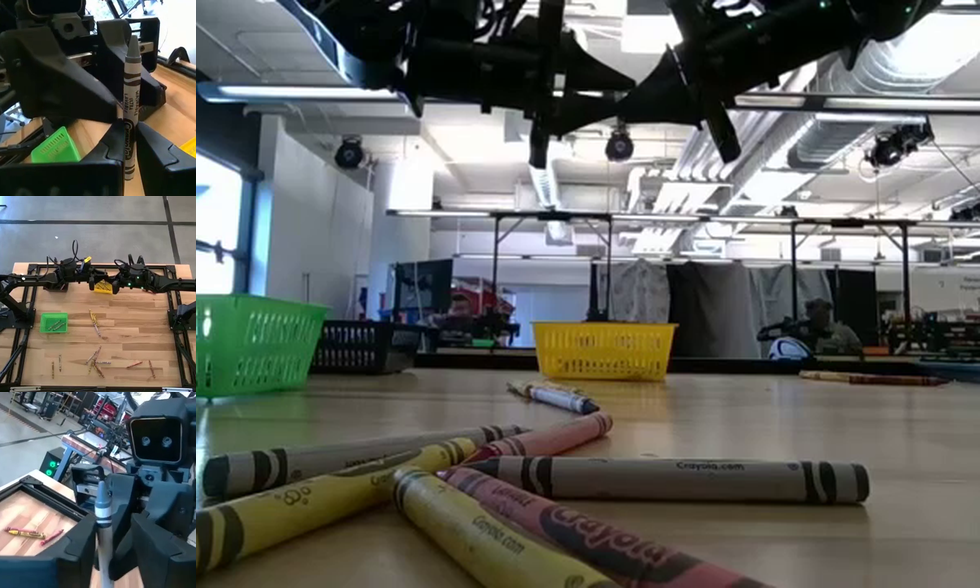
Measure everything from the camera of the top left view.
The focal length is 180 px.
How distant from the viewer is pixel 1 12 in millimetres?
178

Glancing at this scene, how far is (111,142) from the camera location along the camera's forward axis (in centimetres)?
7.5

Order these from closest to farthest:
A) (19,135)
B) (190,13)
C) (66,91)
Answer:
(66,91)
(19,135)
(190,13)

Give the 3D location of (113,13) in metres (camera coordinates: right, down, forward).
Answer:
(0.208, -1.119, 2.405)

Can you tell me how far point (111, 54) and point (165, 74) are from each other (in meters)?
0.445

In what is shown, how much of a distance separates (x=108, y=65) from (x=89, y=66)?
0.031 meters

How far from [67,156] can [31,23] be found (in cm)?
42.1

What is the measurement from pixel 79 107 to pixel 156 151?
4.5 cm

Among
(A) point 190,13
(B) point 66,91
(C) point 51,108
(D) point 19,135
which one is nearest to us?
(B) point 66,91

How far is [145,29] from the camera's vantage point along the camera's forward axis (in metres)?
0.177

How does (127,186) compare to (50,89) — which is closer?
(50,89)

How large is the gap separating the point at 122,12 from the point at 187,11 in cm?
123.1

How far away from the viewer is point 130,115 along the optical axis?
94mm

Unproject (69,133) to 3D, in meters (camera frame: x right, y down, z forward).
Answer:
(-0.087, 0.109, 0.580)

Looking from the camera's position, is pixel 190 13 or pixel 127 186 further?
pixel 190 13

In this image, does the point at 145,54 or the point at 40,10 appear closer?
the point at 40,10

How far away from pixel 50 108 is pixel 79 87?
0.126ft

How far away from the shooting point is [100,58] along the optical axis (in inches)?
5.56

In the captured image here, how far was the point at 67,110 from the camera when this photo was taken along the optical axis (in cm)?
10.5

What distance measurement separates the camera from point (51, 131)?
1.948 feet

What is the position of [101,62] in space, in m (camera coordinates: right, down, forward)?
(0.003, -0.027, 0.142)

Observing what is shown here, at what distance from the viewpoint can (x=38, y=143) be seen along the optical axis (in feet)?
1.986

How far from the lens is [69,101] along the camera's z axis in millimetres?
100
